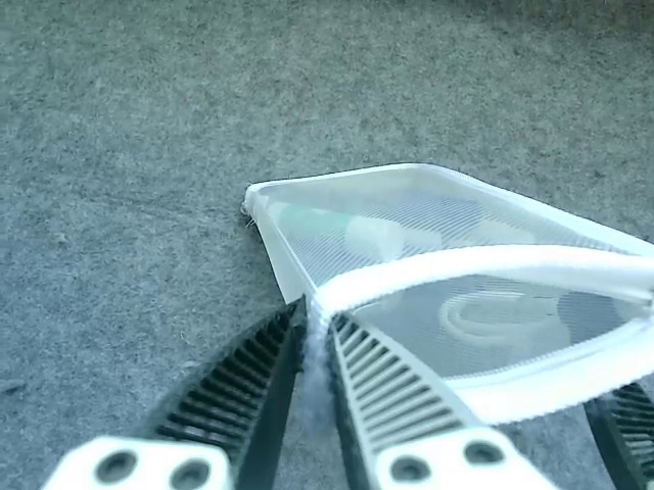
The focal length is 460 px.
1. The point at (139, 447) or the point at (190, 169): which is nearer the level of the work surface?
It's the point at (190, 169).
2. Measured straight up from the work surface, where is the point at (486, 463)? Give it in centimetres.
It's 21.9 centimetres up.
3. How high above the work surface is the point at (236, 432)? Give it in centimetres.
Its height is 20.8 centimetres.
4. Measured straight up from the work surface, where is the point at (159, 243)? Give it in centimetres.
It's 0.0 centimetres up.
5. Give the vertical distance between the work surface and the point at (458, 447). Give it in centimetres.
It's 21.9 centimetres up.
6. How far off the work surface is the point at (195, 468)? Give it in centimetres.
It's 22.1 centimetres up.
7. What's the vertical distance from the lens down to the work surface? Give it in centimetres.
The camera is at 29.9 centimetres.
